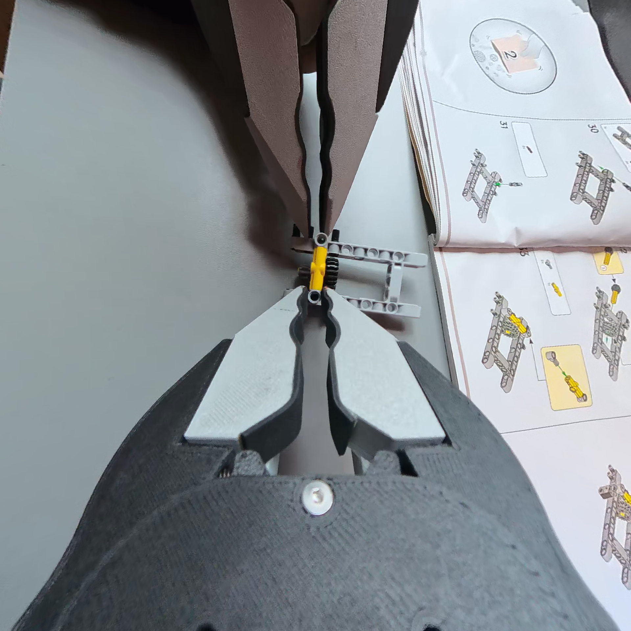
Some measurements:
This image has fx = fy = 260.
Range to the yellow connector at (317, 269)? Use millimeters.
around 148 millimeters
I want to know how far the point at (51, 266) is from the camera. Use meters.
around 0.155 meters
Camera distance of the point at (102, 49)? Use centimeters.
around 18.5 centimeters
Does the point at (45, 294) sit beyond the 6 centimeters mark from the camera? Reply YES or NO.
YES
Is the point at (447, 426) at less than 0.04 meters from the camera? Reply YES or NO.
NO
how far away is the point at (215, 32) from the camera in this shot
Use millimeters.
around 103 millimeters
